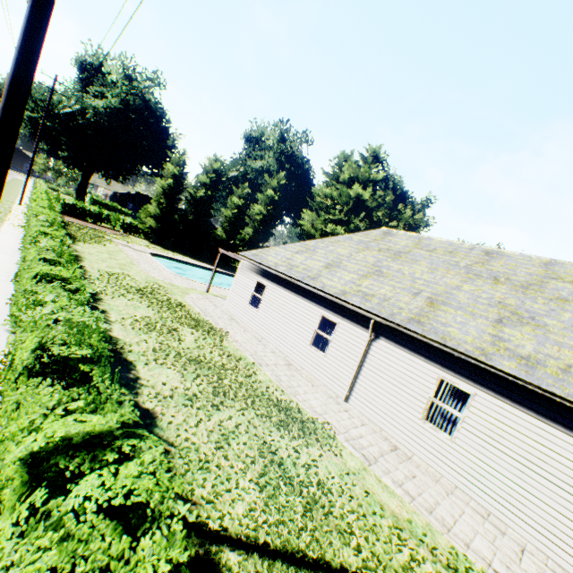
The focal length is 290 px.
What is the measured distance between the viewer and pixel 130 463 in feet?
9.25

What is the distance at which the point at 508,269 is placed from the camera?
36.7 ft

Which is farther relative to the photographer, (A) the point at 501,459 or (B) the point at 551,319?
(B) the point at 551,319

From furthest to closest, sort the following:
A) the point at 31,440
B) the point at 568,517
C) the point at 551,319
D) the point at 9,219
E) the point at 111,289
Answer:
the point at 9,219 > the point at 111,289 > the point at 551,319 > the point at 568,517 > the point at 31,440

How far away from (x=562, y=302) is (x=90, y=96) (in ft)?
187

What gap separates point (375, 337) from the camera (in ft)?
34.0

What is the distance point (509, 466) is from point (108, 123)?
5055 centimetres

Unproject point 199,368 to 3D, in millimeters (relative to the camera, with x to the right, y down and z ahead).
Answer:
(-2737, 2569, 8984)

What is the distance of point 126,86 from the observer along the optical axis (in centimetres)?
3966

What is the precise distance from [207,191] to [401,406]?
3645 cm

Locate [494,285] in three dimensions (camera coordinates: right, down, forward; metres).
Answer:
(7.64, -0.05, 10.52)

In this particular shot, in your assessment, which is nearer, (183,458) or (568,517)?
(183,458)

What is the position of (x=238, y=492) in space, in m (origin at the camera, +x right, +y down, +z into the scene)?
(-0.85, 3.66, 5.08)

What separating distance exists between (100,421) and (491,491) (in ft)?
30.2

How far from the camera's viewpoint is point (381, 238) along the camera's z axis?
51.2ft

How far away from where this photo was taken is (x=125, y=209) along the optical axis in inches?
2557

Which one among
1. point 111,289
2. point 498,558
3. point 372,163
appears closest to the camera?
point 498,558

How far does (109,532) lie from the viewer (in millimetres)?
2250

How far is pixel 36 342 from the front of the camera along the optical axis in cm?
440

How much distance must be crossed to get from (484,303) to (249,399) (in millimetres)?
8426

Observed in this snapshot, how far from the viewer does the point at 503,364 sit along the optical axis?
758 centimetres

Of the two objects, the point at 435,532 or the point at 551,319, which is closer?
the point at 435,532

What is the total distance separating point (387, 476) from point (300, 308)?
736 cm
